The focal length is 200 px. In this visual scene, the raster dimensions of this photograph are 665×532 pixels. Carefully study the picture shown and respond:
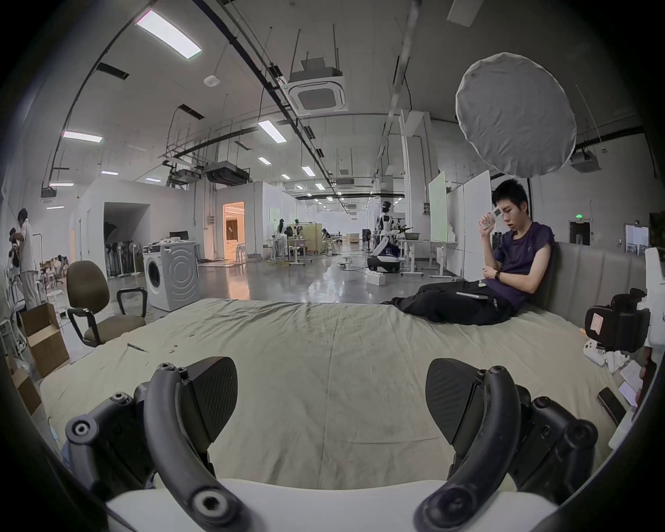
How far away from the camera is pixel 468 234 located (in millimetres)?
2908

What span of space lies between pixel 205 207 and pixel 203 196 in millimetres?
462

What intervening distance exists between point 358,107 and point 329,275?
5091 mm

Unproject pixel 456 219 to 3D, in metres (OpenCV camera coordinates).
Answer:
(2.458, -0.948, 3.356)

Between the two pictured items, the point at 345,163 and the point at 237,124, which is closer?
the point at 237,124

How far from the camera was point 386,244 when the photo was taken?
416.0 cm

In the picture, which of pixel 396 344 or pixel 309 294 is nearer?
pixel 396 344

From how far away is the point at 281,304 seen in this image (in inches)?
39.59

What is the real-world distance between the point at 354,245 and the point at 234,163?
551.6 centimetres

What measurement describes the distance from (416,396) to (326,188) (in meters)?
7.688

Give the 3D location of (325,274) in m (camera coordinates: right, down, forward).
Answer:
(-0.167, 0.166, 4.445)

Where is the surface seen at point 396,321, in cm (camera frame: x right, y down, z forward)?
(26.3, 22.9, 77.1)

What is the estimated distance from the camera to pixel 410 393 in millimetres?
368

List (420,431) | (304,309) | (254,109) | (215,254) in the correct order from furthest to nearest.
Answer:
(215,254) > (254,109) > (304,309) > (420,431)

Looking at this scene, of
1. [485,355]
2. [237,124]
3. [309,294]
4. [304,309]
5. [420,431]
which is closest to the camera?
[420,431]

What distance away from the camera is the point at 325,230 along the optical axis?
700.7 centimetres

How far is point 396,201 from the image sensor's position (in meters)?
6.809

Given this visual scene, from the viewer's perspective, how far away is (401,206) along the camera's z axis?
263.64 inches

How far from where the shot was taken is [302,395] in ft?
1.261

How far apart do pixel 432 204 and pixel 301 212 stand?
4767mm

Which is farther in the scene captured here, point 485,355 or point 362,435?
point 485,355

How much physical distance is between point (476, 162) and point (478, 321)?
747.2cm

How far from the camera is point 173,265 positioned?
1923mm
